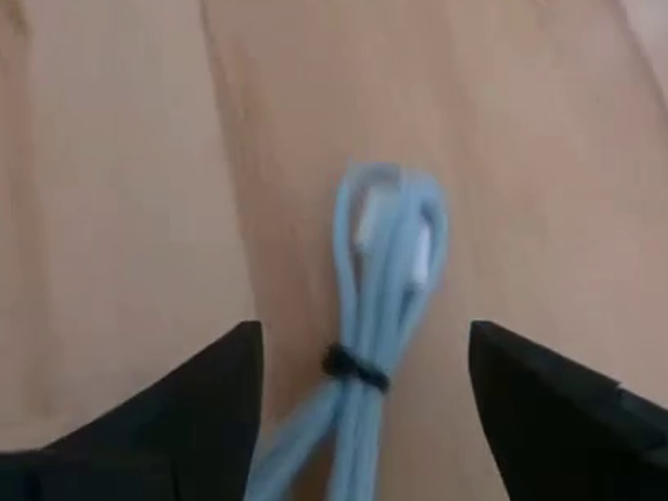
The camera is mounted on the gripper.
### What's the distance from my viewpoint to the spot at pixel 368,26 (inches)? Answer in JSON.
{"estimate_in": 6.3}

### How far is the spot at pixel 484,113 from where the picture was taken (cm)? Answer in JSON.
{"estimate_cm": 15.8}

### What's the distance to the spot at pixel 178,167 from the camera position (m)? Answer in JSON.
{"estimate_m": 0.137}

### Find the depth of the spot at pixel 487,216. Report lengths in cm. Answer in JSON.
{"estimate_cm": 14.8}

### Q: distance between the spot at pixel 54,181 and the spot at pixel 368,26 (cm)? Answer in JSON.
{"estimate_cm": 10.0}

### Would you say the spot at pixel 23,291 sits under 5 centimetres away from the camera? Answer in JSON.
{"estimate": false}

